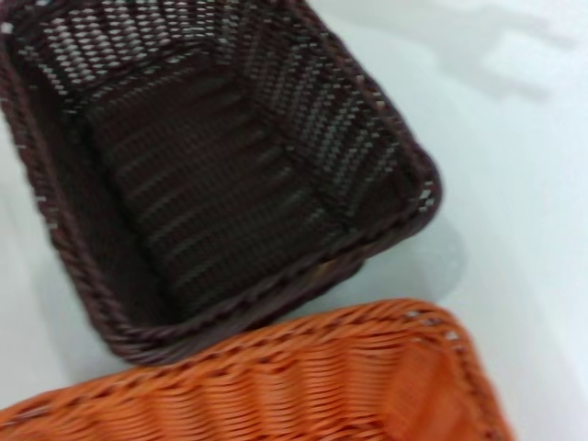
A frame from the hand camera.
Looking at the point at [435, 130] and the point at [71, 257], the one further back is the point at [435, 130].
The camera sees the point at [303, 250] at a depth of 37.5 cm.
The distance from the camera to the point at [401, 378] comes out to 29.1 cm.
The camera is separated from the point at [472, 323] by 36.3 cm.
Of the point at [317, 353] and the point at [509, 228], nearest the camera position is the point at [317, 353].
